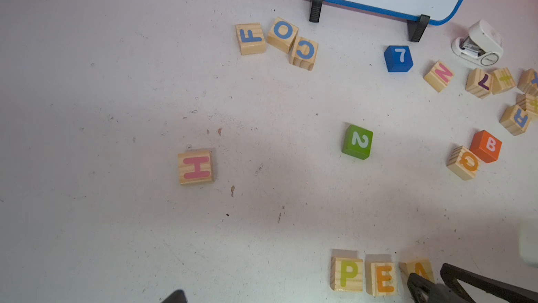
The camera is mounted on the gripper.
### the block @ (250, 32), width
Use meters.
0.031 m

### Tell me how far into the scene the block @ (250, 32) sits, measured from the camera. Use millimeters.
274 mm

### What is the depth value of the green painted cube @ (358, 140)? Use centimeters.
26.8 cm

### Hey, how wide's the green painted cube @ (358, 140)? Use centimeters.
3.2 cm

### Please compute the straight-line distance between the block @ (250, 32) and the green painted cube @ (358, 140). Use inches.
6.9 in

